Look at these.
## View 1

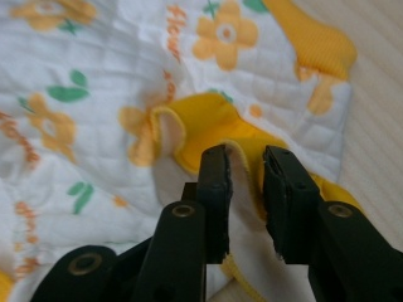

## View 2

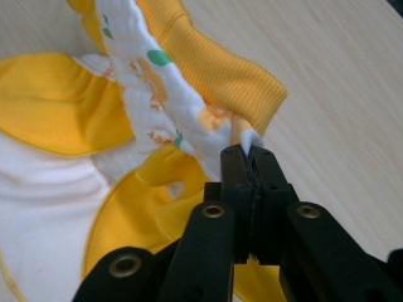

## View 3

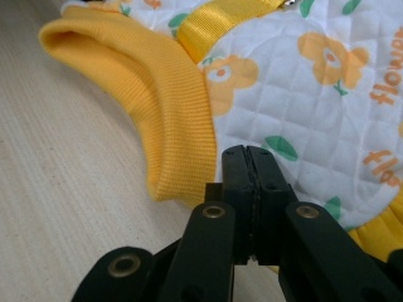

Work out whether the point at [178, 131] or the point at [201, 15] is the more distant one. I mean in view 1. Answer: the point at [201, 15]
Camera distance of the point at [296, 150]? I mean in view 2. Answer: approx. 24.0 cm
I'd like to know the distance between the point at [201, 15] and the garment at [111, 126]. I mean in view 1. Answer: approx. 7.0 cm
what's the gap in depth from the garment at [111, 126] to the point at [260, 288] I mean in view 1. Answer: approx. 2.6 cm
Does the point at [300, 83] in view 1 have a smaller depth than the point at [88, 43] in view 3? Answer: yes
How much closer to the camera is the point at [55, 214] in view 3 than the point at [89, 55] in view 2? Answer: 9.9 cm
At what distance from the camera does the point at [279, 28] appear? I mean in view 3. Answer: approx. 11.2 cm
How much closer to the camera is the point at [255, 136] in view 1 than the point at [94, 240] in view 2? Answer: 8.5 cm
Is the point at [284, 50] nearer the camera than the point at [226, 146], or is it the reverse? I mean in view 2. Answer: the point at [226, 146]
